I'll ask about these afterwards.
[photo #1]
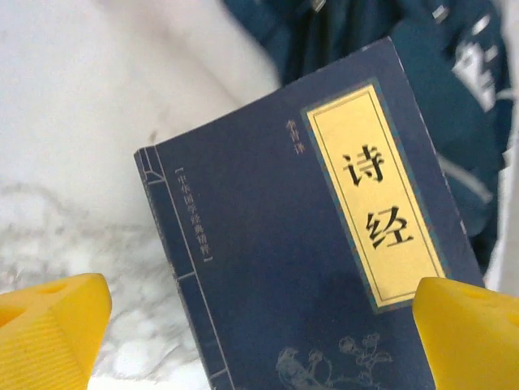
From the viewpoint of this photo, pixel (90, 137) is 17.8cm away.
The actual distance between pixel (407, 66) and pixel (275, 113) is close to 22.1cm.
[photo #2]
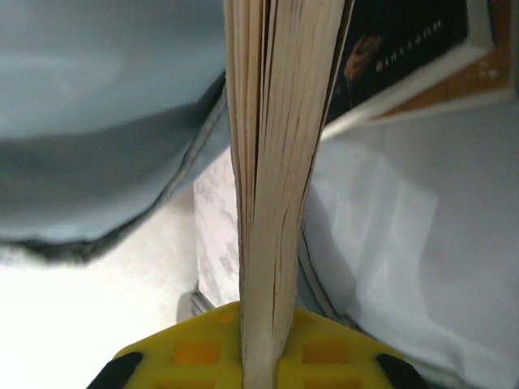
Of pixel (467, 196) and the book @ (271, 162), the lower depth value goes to the book @ (271, 162).
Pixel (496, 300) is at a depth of 18.1cm.
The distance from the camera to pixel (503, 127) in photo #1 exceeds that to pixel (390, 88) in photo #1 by 31.2cm.
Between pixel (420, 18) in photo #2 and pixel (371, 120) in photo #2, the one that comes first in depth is pixel (420, 18) in photo #2.
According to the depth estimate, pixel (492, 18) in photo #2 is 13.1cm from the camera.
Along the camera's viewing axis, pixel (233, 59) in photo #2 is 5.3cm out.
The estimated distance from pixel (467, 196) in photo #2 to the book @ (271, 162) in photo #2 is 18.3cm.
